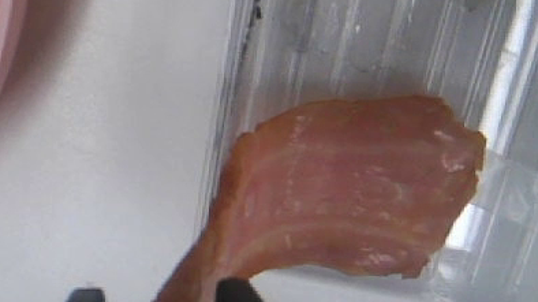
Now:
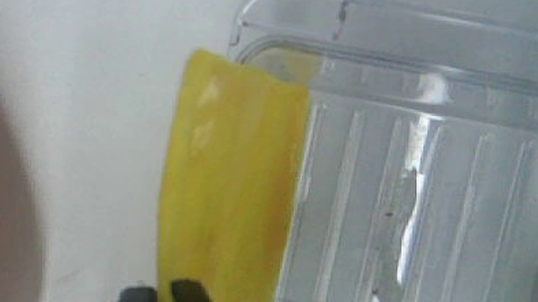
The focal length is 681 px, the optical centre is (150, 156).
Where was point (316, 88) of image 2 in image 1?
out of view
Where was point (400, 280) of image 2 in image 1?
out of view
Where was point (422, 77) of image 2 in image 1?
out of view
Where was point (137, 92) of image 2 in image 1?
out of view
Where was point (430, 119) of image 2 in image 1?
out of view
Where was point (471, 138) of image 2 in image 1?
out of view
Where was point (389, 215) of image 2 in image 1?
out of view
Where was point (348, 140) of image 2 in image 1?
out of view
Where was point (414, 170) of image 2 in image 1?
out of view
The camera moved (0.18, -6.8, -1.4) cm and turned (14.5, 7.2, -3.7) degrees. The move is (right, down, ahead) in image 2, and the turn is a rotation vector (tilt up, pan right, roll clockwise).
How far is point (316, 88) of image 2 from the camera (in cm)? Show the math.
In image 1: out of view, so can't triangulate
Depth ~ 18.1 cm
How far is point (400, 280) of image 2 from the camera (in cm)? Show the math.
In image 1: out of view, so can't triangulate
Depth ~ 18.5 cm
